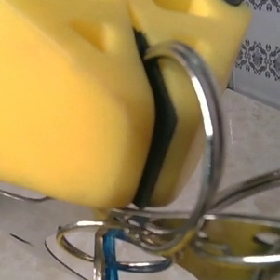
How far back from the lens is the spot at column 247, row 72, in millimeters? ~839 mm
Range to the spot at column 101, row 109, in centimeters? ~4.1 cm
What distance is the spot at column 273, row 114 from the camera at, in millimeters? ~730 mm
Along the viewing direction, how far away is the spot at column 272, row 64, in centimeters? ~76.6 cm
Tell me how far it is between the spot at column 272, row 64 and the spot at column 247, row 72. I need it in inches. ~3.0 in
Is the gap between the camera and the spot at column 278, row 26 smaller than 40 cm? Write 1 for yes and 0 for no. 0
